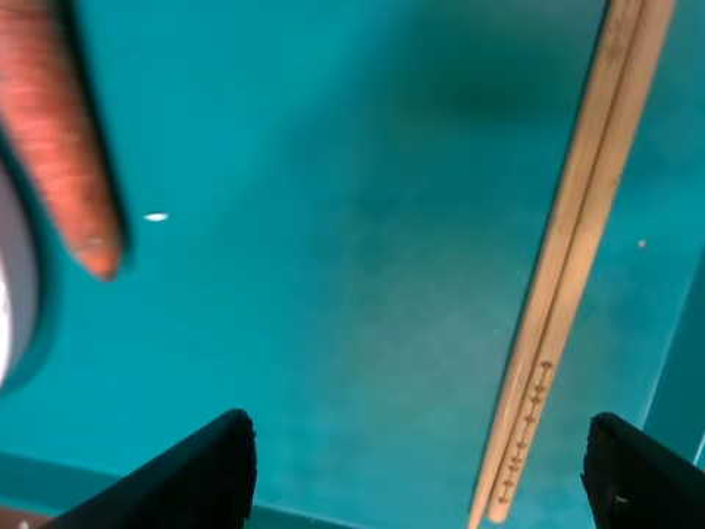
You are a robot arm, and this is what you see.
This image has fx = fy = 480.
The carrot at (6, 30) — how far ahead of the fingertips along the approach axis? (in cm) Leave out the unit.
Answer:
6.1
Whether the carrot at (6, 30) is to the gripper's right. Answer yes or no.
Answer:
No.
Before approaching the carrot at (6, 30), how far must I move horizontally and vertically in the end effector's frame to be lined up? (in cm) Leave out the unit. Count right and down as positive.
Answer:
-10.5, -7.5
